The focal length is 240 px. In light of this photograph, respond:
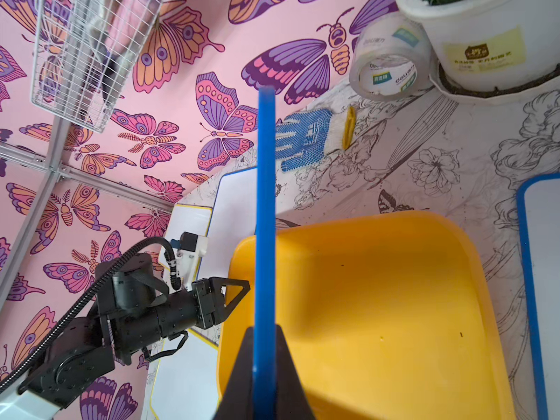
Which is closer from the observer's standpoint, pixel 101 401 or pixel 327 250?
pixel 327 250

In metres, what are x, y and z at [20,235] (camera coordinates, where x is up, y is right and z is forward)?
(-0.064, -0.712, 0.591)

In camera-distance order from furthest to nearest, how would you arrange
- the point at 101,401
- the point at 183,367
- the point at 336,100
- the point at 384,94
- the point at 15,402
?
the point at 101,401 > the point at 183,367 > the point at 336,100 > the point at 384,94 > the point at 15,402

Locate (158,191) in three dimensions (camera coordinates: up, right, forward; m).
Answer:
(0.065, -0.471, 0.871)

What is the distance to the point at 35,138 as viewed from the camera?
605 millimetres

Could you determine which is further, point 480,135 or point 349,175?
point 349,175

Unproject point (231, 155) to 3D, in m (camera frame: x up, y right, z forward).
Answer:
(0.153, -0.148, 0.696)

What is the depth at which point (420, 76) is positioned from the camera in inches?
13.20

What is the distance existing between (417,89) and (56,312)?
3.205 feet

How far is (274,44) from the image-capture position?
1.410 ft

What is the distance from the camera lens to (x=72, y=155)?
26.50 inches

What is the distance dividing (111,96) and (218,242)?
1.265ft

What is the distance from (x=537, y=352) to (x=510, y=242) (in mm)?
91

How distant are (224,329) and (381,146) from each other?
0.382 m

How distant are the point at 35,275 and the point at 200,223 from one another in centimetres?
47.1

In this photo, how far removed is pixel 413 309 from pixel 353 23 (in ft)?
1.384

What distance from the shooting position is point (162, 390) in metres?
0.602

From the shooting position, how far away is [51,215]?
67.0 cm

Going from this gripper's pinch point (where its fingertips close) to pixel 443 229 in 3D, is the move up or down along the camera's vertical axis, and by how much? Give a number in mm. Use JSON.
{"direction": "up", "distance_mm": 32}

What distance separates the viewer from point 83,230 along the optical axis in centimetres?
72.2

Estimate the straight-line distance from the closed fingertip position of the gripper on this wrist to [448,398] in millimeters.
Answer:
266

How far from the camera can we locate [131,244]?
2.680 ft

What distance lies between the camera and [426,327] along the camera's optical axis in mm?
280

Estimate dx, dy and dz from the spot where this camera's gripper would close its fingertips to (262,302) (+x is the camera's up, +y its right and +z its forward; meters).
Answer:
(0.024, 0.002, -0.026)

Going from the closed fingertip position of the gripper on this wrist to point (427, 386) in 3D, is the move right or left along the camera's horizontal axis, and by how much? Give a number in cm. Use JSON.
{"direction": "right", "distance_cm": 16.2}

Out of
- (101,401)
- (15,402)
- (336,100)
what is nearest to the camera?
(15,402)

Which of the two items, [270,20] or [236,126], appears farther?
[236,126]
